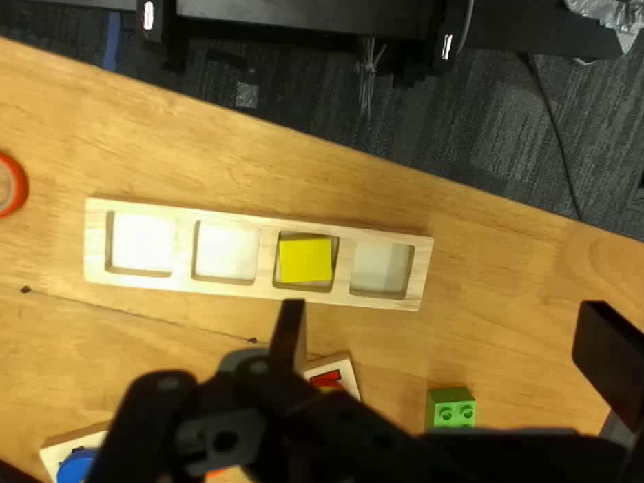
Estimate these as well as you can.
[request] Is the peg board located at [160, 245]'s width under 30 mm?
[reply] nope
[request] What's the actual width across the yellow square in millimetres?
[reply] ~33 mm
